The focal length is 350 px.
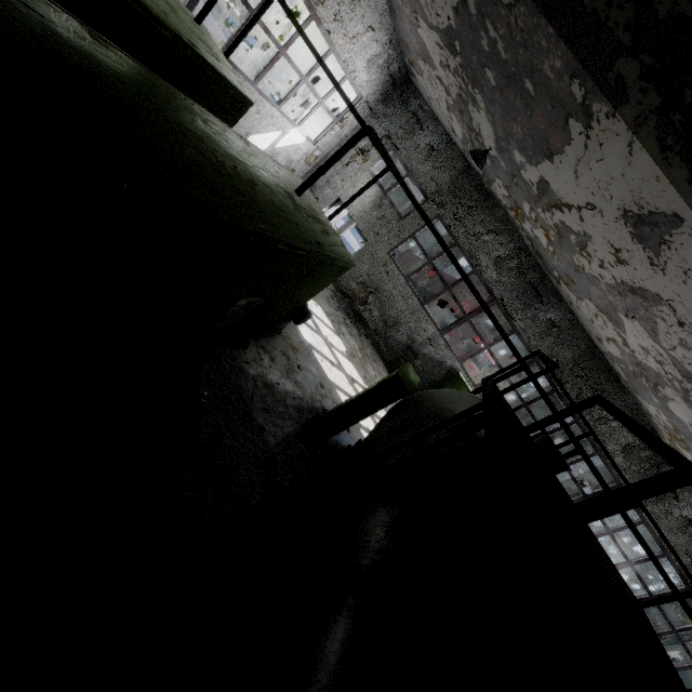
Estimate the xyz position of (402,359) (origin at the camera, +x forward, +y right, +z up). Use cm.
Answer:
(1459, 239, -57)

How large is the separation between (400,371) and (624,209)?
4465 mm

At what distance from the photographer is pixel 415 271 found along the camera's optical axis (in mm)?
14039

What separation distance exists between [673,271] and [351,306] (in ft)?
36.1

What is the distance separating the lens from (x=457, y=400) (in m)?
6.90

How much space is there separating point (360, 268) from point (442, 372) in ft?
18.2

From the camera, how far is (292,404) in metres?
7.78

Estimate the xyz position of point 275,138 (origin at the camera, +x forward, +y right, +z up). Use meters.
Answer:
(12.39, -2.54, 7.42)

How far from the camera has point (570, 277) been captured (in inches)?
395

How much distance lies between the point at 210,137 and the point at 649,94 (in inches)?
186

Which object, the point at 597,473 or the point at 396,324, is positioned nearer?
the point at 597,473

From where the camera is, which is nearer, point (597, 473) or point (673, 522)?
point (597, 473)

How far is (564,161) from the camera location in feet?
20.0

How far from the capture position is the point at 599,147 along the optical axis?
4.93 m

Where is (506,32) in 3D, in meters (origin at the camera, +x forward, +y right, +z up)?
(5.31, 2.47, 4.81)

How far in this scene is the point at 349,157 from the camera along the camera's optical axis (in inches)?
567

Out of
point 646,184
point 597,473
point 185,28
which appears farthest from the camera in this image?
point 597,473

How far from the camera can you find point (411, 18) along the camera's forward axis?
8.95 metres

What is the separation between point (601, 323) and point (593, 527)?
34.4 m

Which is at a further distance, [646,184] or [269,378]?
[269,378]

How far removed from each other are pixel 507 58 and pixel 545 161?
6.57 ft

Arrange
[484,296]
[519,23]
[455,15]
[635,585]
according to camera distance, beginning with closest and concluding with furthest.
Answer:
[519,23] → [455,15] → [484,296] → [635,585]

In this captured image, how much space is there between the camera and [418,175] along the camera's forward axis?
13547mm
